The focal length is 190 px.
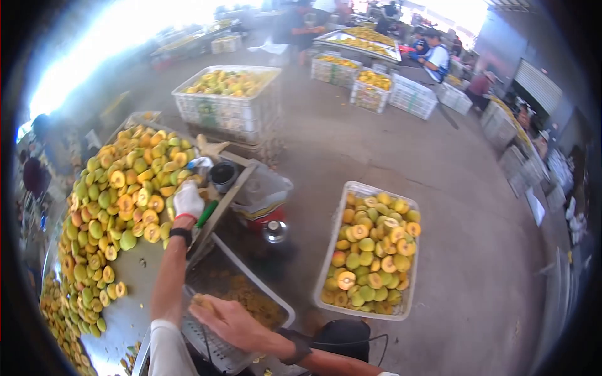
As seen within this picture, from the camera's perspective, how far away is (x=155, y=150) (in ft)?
1.898

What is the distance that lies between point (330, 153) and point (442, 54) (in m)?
2.580

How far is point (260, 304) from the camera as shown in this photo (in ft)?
2.399

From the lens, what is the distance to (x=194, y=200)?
1.507 ft

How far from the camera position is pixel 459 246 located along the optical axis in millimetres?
1280

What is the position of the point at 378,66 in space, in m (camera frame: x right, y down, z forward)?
(1.011, -1.731, 2.188)

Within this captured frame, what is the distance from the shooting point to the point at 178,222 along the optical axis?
402 mm

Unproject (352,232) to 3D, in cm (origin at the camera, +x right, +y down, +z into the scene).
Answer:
(16.9, 16.2, 68.6)

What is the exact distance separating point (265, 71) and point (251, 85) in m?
0.154

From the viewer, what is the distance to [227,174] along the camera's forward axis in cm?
57.6

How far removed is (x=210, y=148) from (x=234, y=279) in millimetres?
593

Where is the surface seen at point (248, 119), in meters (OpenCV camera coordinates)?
(-0.262, -0.313, 0.798)

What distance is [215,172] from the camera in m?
0.576

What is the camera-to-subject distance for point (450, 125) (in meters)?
1.618

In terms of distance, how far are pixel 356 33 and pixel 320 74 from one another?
264.2cm

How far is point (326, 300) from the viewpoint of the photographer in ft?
2.040
